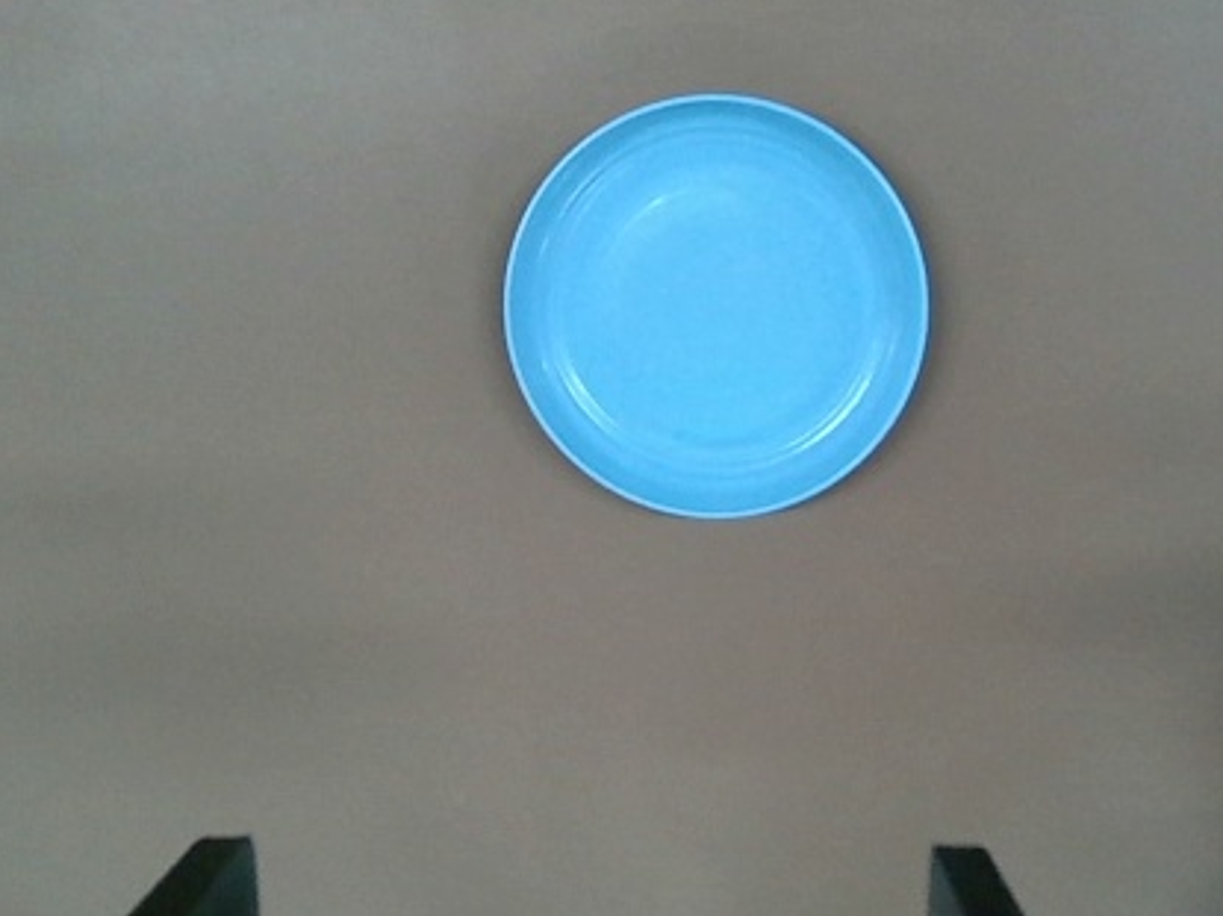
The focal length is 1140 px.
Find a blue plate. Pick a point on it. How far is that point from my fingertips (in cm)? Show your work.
Where the fingertips would meet: pixel (604, 873), depth ≈ 16.4 cm
Blue plate: pixel (714, 313), depth ≈ 55.3 cm
Ahead = object depth - fingertip depth = 55.3 - 16.4 = 38.9 cm
Right of the fingertips ≈ 2.8 cm
Down from the fingertips ≈ -13.0 cm
Straight-line distance = √(ahead² + right² + down²) = √(38.9² + 2.8² + (-13.0)²) = 41.1 cm
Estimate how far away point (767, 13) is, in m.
0.52
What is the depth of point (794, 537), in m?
0.59
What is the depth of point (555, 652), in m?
0.61
